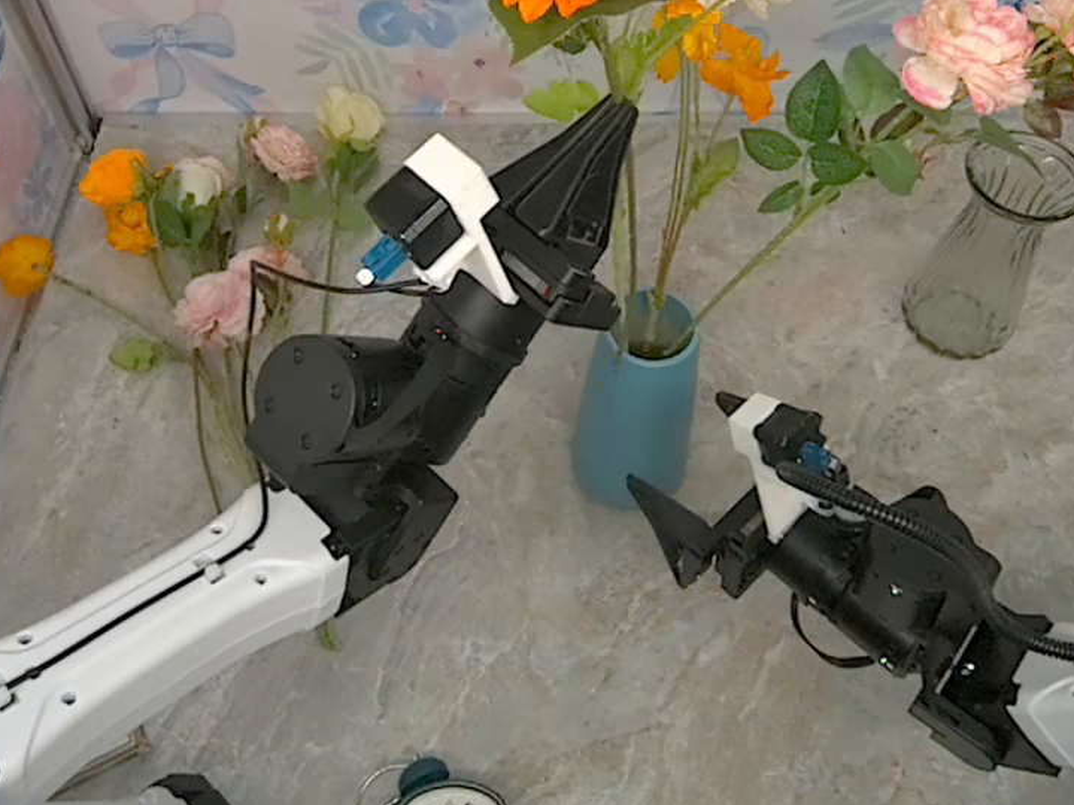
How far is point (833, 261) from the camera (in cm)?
112.3
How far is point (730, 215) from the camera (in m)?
1.156
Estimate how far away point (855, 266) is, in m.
1.117
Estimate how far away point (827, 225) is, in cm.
114.3
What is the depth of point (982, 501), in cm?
95.6
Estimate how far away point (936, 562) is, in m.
0.534
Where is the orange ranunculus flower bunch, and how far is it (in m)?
(112, 176), 1.118 m
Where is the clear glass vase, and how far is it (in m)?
(962, 294), 1.065 m
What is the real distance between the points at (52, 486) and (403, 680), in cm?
35.6
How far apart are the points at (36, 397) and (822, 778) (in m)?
0.748
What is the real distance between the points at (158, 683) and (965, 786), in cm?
61.9
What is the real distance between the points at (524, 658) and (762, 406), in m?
0.329
